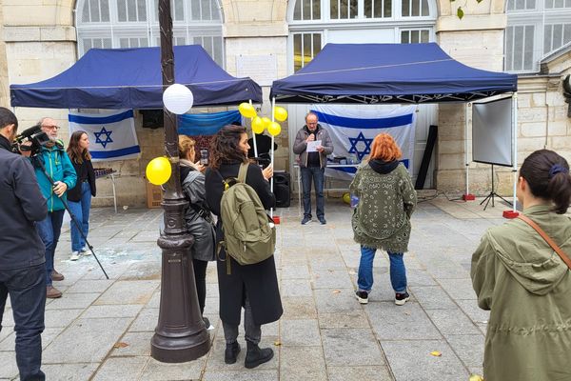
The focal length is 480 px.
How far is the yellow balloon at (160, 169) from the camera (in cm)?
339.1
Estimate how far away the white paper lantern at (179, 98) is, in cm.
347.3
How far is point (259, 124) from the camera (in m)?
6.902
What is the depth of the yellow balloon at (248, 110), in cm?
666.8
